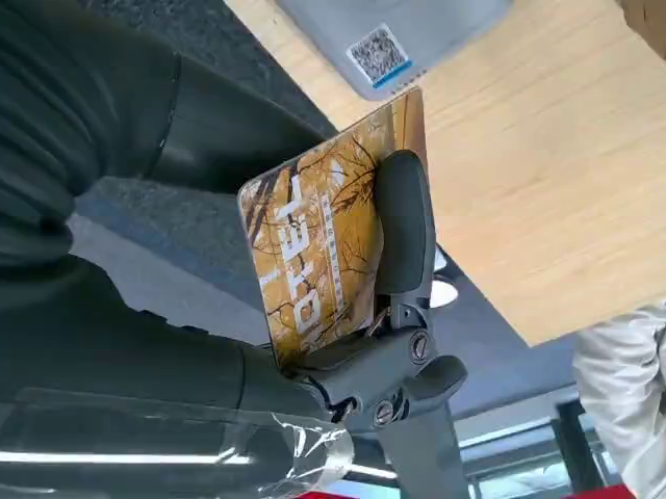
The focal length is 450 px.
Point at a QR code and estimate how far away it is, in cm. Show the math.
Location: (377, 54)
Edge pixels: (361, 69), (398, 42)
Apparent size = sqrt((398 - 361)**2 + (69 - 42)**2) = 46 px
Physical size ~ 2.1 cm
Distance = focal length * physical size / apparent size = 450 * 2.1 / 46 = 20.5 cm
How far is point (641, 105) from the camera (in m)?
0.29
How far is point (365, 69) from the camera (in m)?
0.21
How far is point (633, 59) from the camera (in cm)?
26.4
